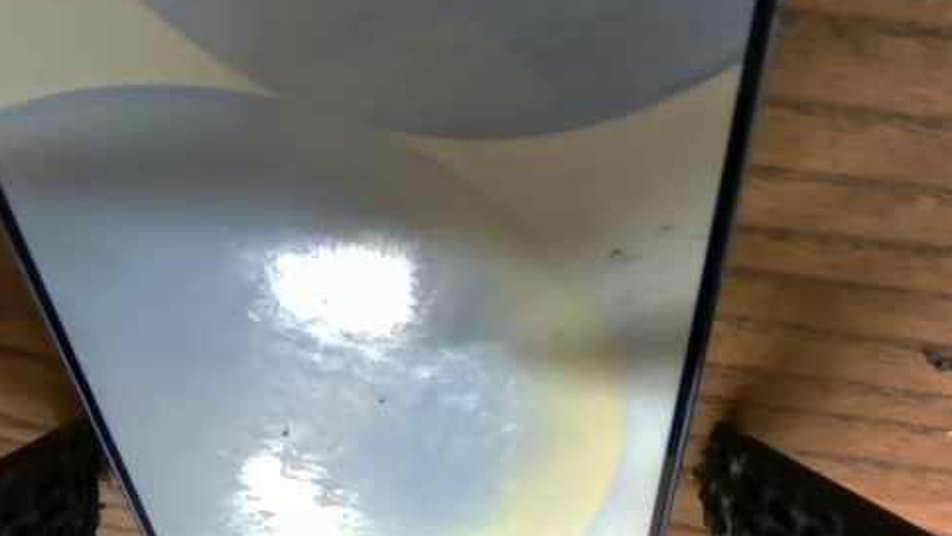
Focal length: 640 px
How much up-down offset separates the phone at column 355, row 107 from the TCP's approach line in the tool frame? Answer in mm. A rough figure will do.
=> up 55 mm
